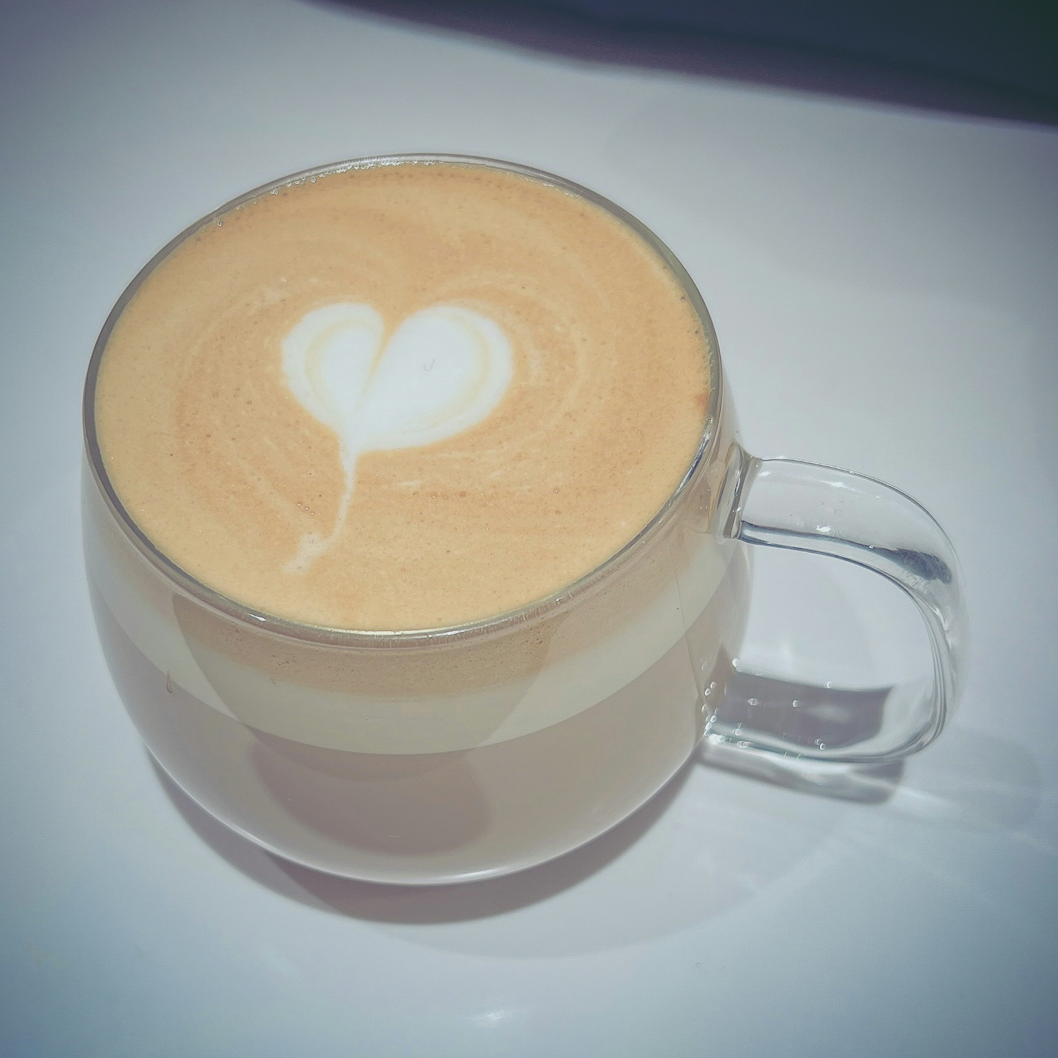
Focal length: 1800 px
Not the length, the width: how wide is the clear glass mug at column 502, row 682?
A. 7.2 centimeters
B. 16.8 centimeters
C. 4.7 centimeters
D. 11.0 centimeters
D
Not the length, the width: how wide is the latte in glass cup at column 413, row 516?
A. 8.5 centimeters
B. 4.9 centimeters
A
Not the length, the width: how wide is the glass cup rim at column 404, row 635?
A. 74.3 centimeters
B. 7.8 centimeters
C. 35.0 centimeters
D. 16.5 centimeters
B
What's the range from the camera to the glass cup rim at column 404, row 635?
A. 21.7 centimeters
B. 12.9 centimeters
A
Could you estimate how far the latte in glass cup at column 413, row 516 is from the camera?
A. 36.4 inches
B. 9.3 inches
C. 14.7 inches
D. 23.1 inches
B
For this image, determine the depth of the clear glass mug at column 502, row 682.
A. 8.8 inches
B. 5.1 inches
A
